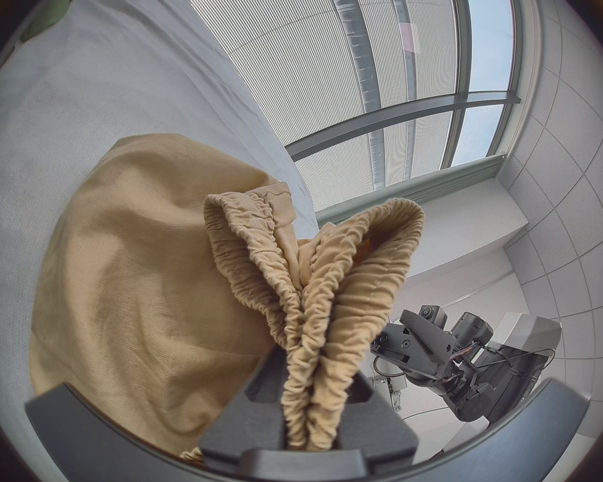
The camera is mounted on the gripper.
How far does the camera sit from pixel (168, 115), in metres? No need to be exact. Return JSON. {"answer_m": 0.2}
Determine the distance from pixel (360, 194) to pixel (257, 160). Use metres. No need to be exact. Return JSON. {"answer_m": 1.5}
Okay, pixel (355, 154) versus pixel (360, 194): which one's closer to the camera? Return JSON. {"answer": "pixel (355, 154)"}
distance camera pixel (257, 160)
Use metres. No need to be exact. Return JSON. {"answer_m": 0.5}
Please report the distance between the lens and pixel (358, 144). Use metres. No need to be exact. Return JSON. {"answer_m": 1.3}
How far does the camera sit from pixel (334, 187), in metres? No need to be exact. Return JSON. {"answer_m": 1.6}
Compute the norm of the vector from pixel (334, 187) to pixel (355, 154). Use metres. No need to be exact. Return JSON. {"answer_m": 0.4}
